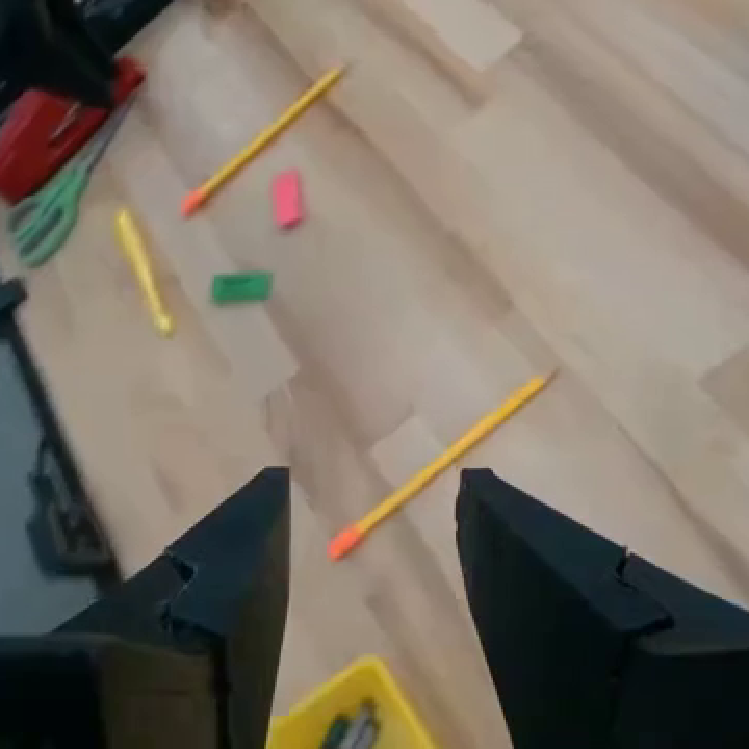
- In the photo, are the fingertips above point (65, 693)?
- yes
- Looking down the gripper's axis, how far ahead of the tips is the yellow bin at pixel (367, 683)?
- 19.8 centimetres
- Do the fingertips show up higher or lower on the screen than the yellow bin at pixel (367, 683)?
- higher
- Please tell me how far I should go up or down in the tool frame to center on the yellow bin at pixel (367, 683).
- down 23.6 centimetres
